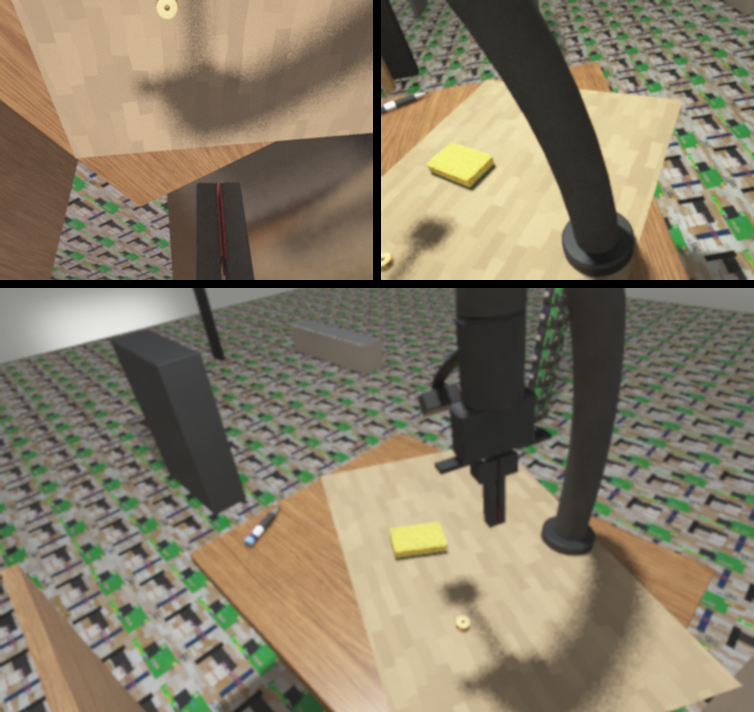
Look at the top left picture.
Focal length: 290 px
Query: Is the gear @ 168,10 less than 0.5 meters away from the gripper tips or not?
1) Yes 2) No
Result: 1) Yes
